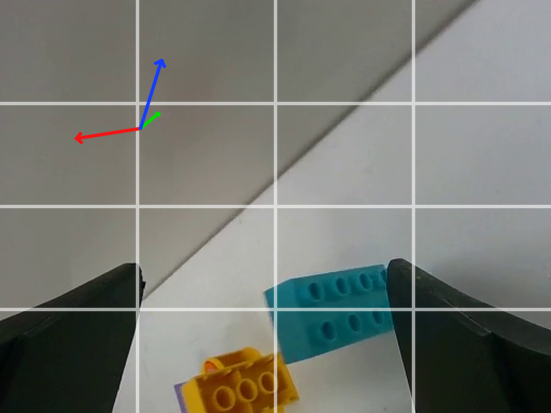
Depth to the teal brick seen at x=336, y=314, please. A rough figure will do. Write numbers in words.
seven inches
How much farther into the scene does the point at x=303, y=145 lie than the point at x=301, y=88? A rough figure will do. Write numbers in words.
two inches
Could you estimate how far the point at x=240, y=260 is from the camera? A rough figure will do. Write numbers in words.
twelve inches
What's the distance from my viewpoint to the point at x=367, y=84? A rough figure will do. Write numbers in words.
eight inches
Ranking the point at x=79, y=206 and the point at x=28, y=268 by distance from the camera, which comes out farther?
the point at x=28, y=268
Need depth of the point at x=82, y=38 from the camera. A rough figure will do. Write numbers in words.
five inches
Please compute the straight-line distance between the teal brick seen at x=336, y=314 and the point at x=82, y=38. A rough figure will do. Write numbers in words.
five inches
